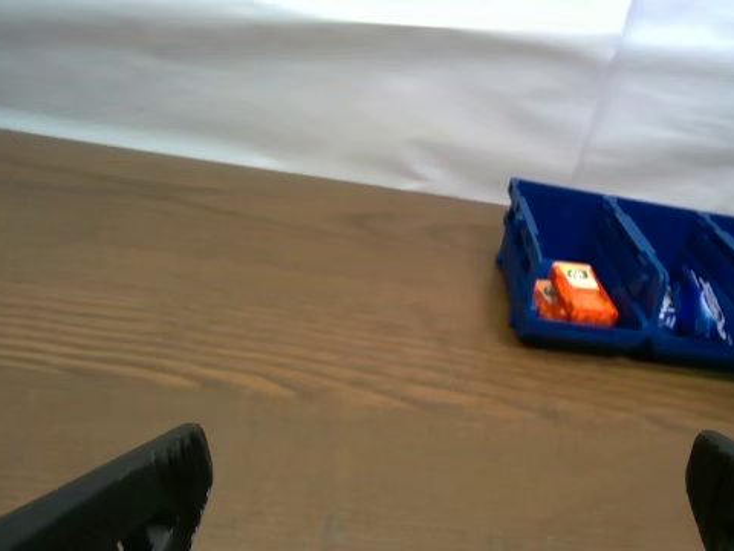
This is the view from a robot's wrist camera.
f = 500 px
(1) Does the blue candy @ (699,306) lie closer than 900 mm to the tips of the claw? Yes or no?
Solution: Yes.
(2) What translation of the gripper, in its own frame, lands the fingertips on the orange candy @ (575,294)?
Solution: Right by 89 mm; down by 111 mm; forward by 275 mm.
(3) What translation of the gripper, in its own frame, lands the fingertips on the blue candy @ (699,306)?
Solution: Right by 196 mm; down by 129 mm; forward by 295 mm.
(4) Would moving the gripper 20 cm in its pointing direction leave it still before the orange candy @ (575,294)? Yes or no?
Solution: Yes.
